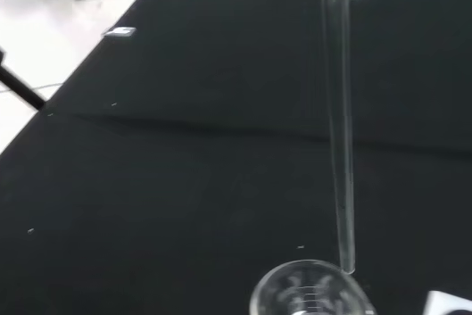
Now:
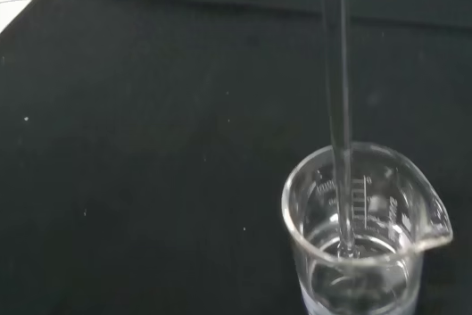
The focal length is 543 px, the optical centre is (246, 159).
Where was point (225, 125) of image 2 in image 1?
[203, 232]
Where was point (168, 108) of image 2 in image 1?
[154, 218]
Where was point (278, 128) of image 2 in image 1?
[248, 233]
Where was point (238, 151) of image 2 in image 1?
[215, 255]
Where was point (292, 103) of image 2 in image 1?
[258, 211]
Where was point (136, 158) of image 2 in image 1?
[128, 264]
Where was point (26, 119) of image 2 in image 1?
[30, 232]
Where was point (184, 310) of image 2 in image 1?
out of view
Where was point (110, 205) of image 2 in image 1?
[107, 308]
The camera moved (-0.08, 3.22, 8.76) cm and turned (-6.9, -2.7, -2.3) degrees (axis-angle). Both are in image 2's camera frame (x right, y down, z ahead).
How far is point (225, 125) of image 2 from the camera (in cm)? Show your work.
Same point in image 1: (203, 232)
Lens distortion: small
Corrected for the turn = (203, 232) rotated by (6.9, 2.7, 2.3) degrees = (227, 165)
Disparity in y = 165 - 125 = 40 px
Pixels from centre = 165 - 159 = 6 px
Depth = (focal length × move down - pixels from centre × move ahead) / disparity = (543 × 3.22 - 6 × 8.76) / 40 = (1748.46 - 52.56) / 40 = 1695.9 / 40 = 42.4 cm
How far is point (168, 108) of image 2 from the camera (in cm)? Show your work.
Same point in image 1: (154, 218)
Lens distortion: small
Corrected for the turn = (154, 218) rotated by (6.9, 2.7, 2.3) degrees = (180, 149)
Disparity in y = 149 - 108 = 41 px
Pixels from centre = 149 - 159 = -10 px
Depth = (focal length × move down - pixels from centre × move ahead) / disparity = (543 × 3.22 - (-10) × 8.76) / 41 = (1748.46 - (-87.6)) / 41 = 1836.06 / 41 = 44.8 cm
